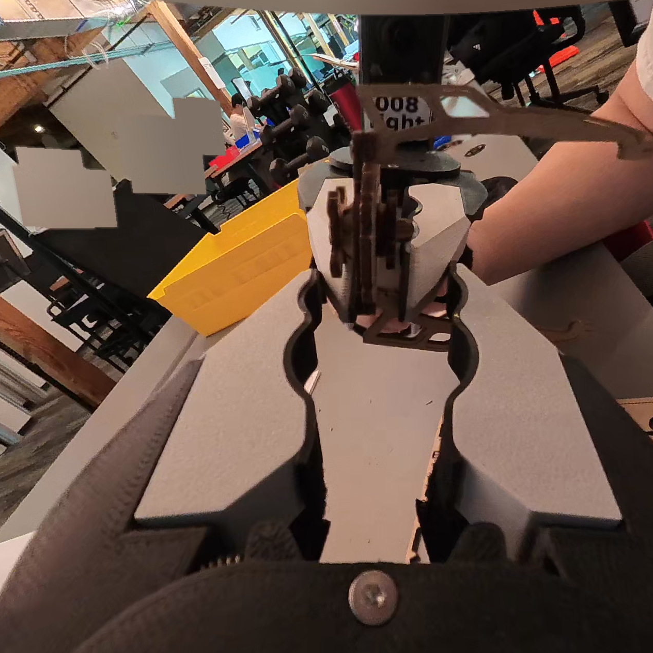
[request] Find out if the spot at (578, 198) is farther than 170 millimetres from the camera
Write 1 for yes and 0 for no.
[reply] 1
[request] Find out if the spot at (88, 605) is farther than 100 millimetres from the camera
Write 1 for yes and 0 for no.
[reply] 0
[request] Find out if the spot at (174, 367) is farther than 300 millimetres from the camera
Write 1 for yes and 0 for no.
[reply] 1
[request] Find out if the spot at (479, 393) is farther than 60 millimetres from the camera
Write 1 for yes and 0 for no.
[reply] 1
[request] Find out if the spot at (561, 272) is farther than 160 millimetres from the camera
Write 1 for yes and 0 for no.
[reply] 1
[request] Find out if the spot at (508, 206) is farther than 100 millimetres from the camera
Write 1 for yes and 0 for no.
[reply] 1
